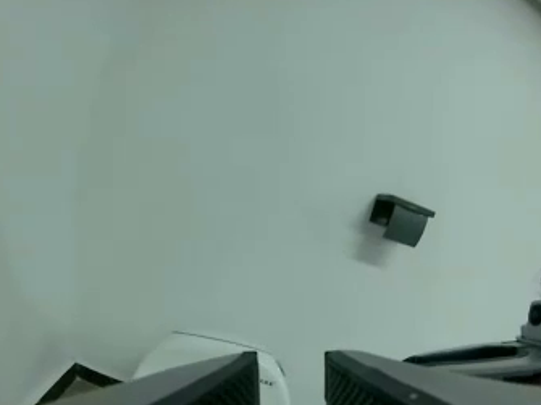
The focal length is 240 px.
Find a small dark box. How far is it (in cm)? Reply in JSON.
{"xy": [402, 218], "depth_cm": 71.2}
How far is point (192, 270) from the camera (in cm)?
78.7
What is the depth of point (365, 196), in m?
0.790
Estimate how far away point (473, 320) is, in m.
0.931
